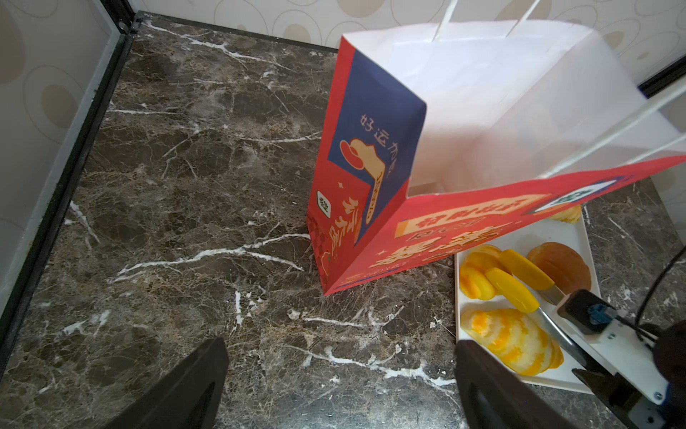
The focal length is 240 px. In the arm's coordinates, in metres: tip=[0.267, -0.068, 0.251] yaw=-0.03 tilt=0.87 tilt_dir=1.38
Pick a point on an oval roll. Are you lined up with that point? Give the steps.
Oval roll: at (477, 276)
Spot straight below the gripper: (306, 326)
Gap right in the image ≈ 0.252 m
Gap up in the image ≈ 0.064 m
Image right, in the arm's axes = (cos(yaw), sin(yaw)) = (cos(-0.03), sin(-0.03)) = (1.000, -0.030)
Image up, in the arm's axes = (-sin(yaw), cos(yaw)) = (0.030, 1.000)
Move = gap right × image right + gap up × image up = 0.252 × (1.000, -0.030) + 0.064 × (0.030, 1.000) = (0.254, 0.056) m
Goal = tip + move = (0.267, -0.068) + (0.254, 0.056) = (0.521, -0.012) m
Distance to move = √(0.254² + 0.056²) = 0.260 m
Lined up (within 0.02 m)? 0.260 ≥ 0.02, so no
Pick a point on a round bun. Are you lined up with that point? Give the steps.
Round bun: at (560, 265)
Spot straight below the gripper: (306, 326)
Gap right in the image ≈ 0.391 m
Gap up in the image ≈ 0.080 m
Image right, in the arm's axes = (cos(yaw), sin(yaw)) = (cos(-0.03), sin(-0.03)) = (1.000, -0.030)
Image up, in the arm's axes = (-sin(yaw), cos(yaw)) = (0.030, 1.000)
Move = gap right × image right + gap up × image up = 0.391 × (1.000, -0.030) + 0.080 × (0.030, 1.000) = (0.393, 0.068) m
Goal = tip + move = (0.267, -0.068) + (0.393, 0.068) = (0.660, 0.000) m
Distance to move = √(0.393² + 0.068²) = 0.399 m
Lined up (within 0.02 m)? 0.399 ≥ 0.02, so no
